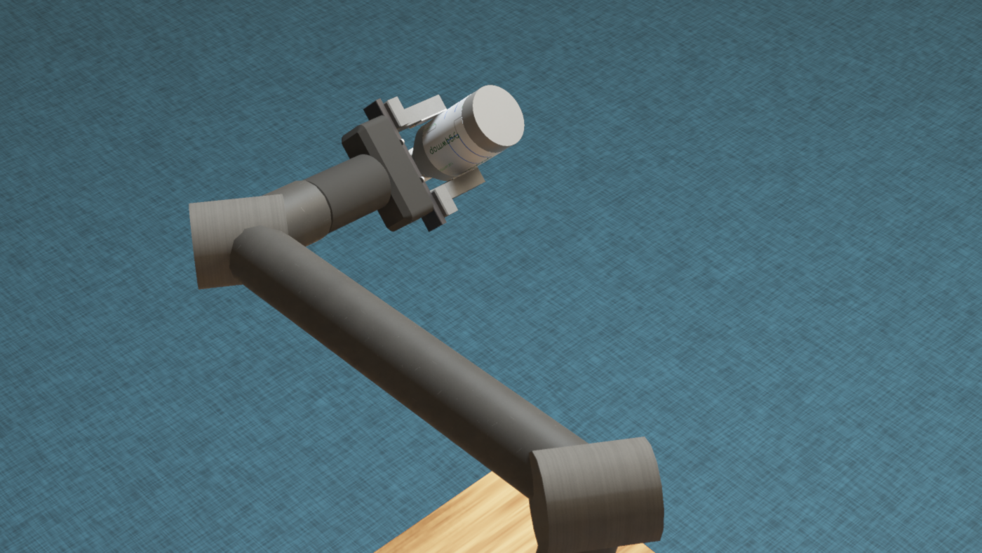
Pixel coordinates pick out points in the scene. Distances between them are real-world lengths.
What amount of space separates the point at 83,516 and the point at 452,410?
1.43 m

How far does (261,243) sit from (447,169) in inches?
9.63

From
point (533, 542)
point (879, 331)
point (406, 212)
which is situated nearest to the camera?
point (406, 212)

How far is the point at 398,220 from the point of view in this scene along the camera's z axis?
51.33 inches

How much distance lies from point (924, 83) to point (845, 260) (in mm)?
580

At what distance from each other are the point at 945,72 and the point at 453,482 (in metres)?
1.42

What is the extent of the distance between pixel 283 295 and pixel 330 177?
0.494 feet

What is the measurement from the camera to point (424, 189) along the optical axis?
4.315 feet

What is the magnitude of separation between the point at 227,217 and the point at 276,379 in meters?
1.37

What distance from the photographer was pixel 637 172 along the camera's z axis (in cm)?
294.6

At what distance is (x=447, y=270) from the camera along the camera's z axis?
2735mm

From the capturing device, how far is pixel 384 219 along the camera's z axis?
1.31 metres

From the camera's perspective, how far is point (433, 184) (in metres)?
2.91

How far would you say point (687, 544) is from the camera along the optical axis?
230.2cm

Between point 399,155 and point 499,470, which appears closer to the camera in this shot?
point 499,470

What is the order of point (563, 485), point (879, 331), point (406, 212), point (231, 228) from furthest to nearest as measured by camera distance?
point (879, 331) > point (406, 212) > point (231, 228) > point (563, 485)

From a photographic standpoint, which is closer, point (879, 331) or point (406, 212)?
point (406, 212)

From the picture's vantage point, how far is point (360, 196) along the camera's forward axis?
1.27 metres

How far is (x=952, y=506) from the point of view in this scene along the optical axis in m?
2.36

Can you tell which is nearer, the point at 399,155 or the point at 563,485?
the point at 563,485

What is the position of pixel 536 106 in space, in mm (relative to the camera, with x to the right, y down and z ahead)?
(86, -317, 3097)

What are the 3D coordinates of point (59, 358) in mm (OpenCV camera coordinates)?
(-663, 127, 2561)

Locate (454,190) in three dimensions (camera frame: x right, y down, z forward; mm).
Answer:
(-30, -69, 1346)
